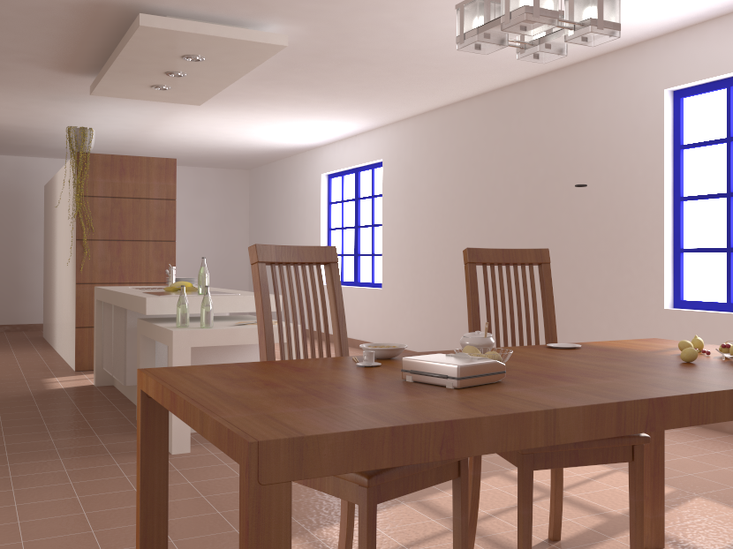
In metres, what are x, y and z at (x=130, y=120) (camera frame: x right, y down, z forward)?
(-2.50, -1.63, 8.34)

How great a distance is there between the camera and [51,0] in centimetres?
450

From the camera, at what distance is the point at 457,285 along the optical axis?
7251 mm

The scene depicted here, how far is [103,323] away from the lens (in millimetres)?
6309

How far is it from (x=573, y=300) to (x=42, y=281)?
8405 millimetres

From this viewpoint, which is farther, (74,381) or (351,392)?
(74,381)

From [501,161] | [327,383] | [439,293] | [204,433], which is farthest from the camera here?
[439,293]

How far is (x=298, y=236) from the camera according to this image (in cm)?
1085

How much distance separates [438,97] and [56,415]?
4099mm

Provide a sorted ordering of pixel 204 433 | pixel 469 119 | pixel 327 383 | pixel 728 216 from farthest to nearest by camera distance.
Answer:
1. pixel 469 119
2. pixel 728 216
3. pixel 327 383
4. pixel 204 433

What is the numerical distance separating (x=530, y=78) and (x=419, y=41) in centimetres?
141

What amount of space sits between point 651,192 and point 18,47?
4454 millimetres

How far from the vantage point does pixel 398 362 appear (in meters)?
2.12

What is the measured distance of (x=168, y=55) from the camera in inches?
202

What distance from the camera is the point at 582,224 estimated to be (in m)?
5.74

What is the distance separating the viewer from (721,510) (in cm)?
317

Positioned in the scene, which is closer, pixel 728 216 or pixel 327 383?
pixel 327 383

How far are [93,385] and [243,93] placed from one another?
2.78 meters

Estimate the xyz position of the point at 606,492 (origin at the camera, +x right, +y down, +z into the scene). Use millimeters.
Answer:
(1050, 956, 3424)

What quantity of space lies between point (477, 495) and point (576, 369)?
92cm

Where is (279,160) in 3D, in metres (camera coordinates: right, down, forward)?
(-1.28, -1.68, 11.52)

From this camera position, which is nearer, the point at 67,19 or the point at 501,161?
the point at 67,19

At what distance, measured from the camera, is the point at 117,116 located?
8.09 m
